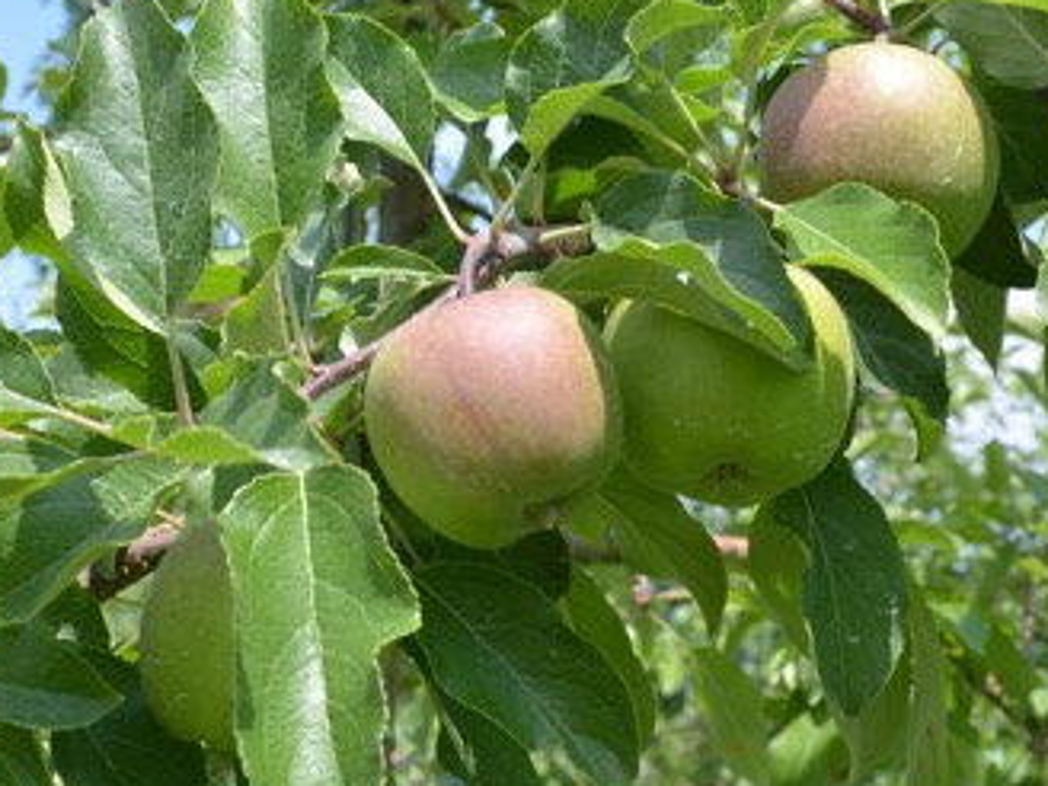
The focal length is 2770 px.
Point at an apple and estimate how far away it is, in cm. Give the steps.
Location: (493, 413)
Opposite edges: (410, 509), (579, 314)
Apparent size = √((579 - 410)² + (509 - 314)²) = 258 px
True size ≈ 6.0 cm
Depth = focal length · true size / apparent size = 2770 · 6.0 / 258 = 64.4 cm
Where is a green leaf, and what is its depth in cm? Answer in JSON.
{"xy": [314, 653], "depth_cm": 57.8}
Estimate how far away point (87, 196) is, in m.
0.667
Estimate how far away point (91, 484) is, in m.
0.622
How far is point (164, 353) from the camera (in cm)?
70.9
